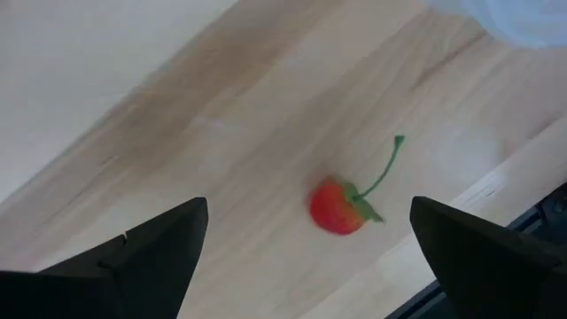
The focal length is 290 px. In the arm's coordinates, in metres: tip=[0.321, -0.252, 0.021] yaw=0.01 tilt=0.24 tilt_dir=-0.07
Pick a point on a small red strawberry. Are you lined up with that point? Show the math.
Small red strawberry: at (341, 211)
Going straight down, the gripper lands at: (296, 186)
Offset right in the picture ≈ 0.017 m
Offset up in the picture ≈ -0.008 m
Picture right, in the arm's axes = (cos(yaw), sin(yaw)) = (cos(0.01), sin(0.01)) = (1.000, 0.010)
Picture up, in the arm's axes = (-sin(yaw), cos(yaw)) = (-0.010, 1.000)
Move = offset right × picture right + offset up × picture up = 0.017 × (1.000, 0.010) + (-0.008) × (-0.010, 1.000) = (0.017, -0.008) m
Goal = tip + move = (0.321, -0.252) + (0.017, -0.008) = (0.338, -0.260) m
Length of the move = √(0.017² + (-0.008)²) = 0.019 m
Lined up (within 0.02 m)? 0.019 < 0.02, so yes
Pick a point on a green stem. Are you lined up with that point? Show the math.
Green stem: at (399, 140)
Going straight down, the gripper lands at: (296, 186)
Offset right in the picture ≈ 0.049 m
Offset up in the picture ≈ 0.019 m
Picture right, in the arm's axes = (cos(yaw), sin(yaw)) = (cos(0.01), sin(0.01)) = (1.000, 0.010)
Picture up, in the arm's axes = (-sin(yaw), cos(yaw)) = (-0.010, 1.000)
Move = offset right × picture right + offset up × picture up = 0.049 × (1.000, 0.010) + 0.019 × (-0.010, 1.000) = (0.049, 0.019) m
Goal = tip + move = (0.321, -0.252) + (0.049, 0.019) = (0.370, -0.233) m
Length of the move = √(0.049² + 0.019²) = 0.053 m
Lined up (within 0.02 m)? 0.053 ≥ 0.02, so no
